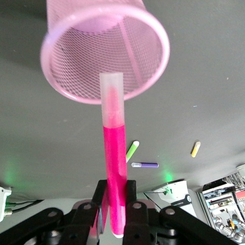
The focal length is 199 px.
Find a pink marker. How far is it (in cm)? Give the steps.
Pixel: (114, 153)
Endpoints: (105, 155), (125, 154)
Apparent size = sqrt((125 - 105)**2 + (155 - 154)**2) = 20 px
True size ~ 1.4 cm
Distance = focal length * true size / apparent size = 199 * 1.4 / 20 = 13.9 cm
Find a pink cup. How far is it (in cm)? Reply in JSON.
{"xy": [82, 56], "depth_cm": 19.3}
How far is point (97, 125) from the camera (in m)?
0.40
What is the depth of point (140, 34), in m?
0.17
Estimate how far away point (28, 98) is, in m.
0.29
